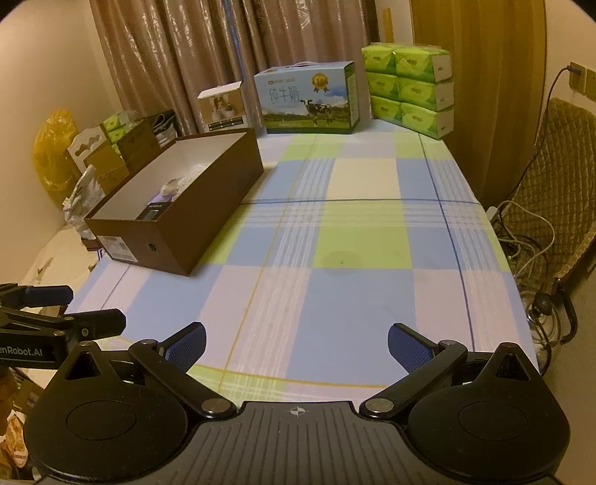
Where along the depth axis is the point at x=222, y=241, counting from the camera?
About 493 mm
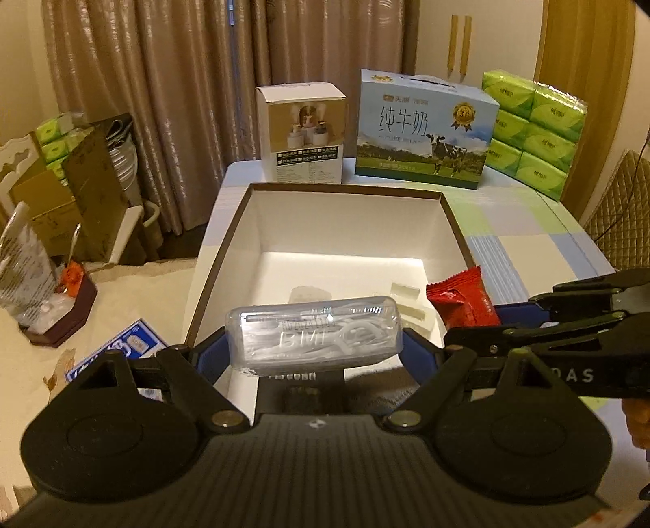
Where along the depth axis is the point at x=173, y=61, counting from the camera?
About 1046 mm
